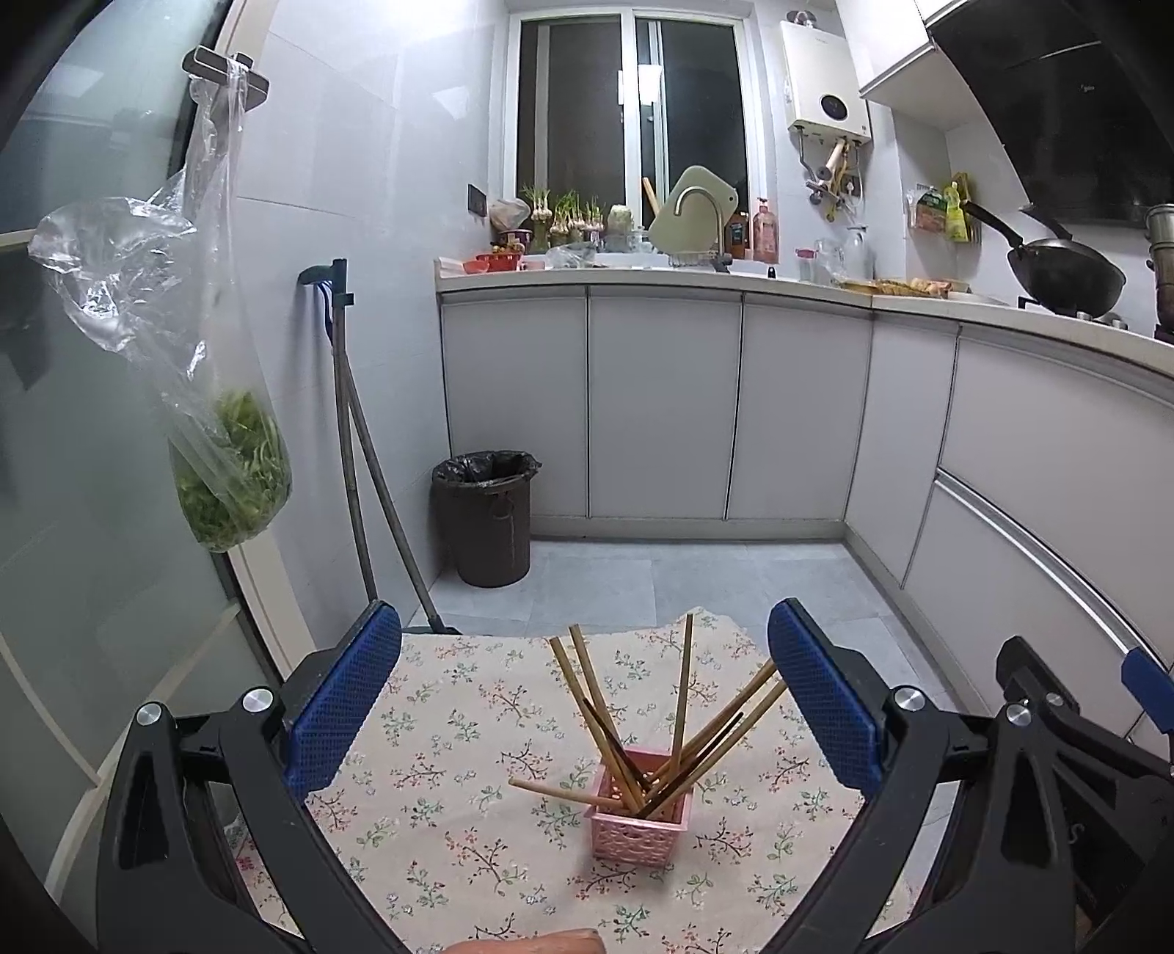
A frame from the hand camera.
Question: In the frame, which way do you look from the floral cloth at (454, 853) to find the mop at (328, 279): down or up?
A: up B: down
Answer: A: up

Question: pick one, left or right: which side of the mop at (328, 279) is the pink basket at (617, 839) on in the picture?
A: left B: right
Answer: B: right

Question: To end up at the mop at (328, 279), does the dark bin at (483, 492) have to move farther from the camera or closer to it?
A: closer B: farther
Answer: A: closer

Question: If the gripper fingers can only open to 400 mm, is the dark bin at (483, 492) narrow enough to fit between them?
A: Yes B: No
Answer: A: Yes

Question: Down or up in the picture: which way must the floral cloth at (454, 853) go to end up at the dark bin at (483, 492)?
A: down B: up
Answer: B: up

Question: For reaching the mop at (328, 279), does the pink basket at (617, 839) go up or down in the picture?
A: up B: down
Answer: A: up

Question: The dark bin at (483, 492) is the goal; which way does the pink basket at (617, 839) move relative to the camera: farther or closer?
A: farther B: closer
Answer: A: farther

